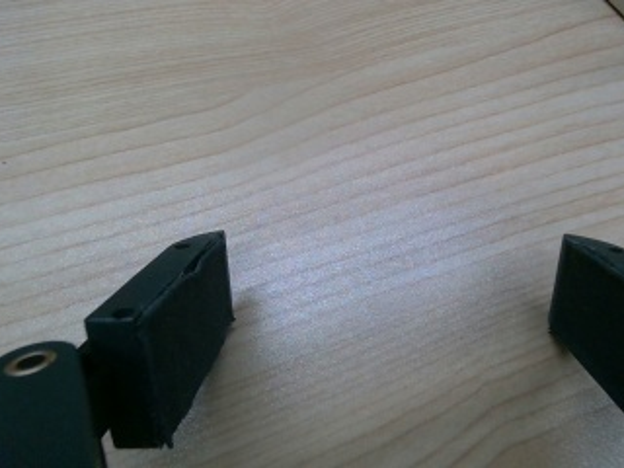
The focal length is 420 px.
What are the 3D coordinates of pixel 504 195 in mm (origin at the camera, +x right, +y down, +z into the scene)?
(55, -11, 117)

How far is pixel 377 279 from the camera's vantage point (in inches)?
4.23

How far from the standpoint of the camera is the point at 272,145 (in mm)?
131

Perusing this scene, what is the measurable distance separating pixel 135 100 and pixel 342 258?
0.289 ft

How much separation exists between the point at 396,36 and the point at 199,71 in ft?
0.233

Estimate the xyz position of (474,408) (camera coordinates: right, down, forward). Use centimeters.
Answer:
(3.6, 3.9, 9.1)

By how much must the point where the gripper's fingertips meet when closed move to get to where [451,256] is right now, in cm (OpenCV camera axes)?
(1.6, -0.1, -0.2)

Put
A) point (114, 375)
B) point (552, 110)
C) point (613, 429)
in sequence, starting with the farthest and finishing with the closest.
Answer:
point (552, 110), point (613, 429), point (114, 375)

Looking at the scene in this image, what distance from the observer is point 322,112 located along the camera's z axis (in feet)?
0.446

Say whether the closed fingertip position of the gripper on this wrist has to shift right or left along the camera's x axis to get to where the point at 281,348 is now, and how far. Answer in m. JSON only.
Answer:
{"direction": "left", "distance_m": 0.028}

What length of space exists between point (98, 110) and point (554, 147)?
145 mm

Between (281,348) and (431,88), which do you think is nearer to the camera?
(281,348)

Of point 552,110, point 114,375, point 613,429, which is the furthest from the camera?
point 552,110

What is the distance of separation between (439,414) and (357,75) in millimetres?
108

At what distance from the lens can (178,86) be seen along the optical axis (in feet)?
0.475

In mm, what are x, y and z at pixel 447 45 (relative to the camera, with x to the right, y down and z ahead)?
(49, -68, 148)

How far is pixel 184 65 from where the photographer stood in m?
0.150

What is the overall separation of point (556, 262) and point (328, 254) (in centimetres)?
6.0

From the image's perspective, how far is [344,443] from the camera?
90 mm

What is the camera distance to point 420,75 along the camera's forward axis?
0.464ft

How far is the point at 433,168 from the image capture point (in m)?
0.123

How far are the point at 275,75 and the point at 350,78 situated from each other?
2.5 cm

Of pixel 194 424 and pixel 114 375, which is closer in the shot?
pixel 114 375

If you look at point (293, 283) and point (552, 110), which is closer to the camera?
point (293, 283)

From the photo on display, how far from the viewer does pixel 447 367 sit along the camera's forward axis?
0.096m

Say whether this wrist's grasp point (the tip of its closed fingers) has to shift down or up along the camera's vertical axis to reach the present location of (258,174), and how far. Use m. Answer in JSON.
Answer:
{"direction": "up", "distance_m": 0.024}

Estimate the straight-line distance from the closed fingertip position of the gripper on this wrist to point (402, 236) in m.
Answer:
0.007
